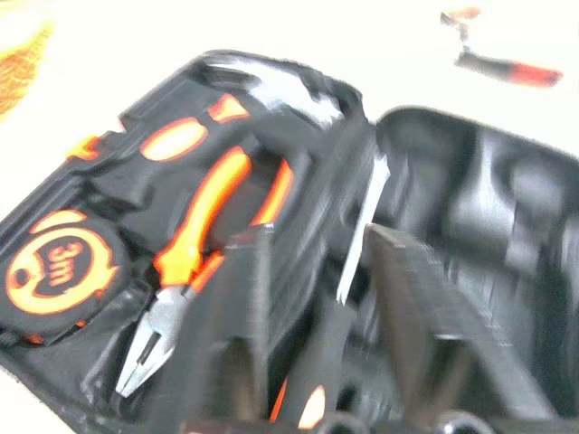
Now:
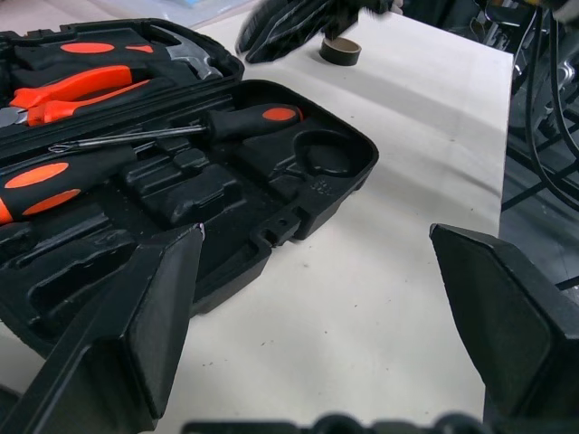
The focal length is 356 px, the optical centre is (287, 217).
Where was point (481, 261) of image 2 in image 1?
on the gripper
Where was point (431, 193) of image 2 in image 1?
out of view
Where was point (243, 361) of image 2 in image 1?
out of view
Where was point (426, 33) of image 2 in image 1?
out of view
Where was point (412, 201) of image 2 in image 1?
out of view
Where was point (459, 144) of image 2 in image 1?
out of view
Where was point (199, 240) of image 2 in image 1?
on the gripper
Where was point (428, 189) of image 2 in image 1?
out of view
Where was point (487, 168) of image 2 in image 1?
out of view
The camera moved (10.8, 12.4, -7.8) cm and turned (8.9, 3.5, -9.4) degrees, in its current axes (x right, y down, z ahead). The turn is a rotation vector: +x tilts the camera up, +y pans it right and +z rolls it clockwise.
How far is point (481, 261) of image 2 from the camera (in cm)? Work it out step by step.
Match in image 1: it moves with the camera, so can't triangulate
Depth by eye ≈ 7.8 cm
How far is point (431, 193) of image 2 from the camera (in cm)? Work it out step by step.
Match in image 1: out of view, so can't triangulate
Depth by eye ≈ 29.1 cm
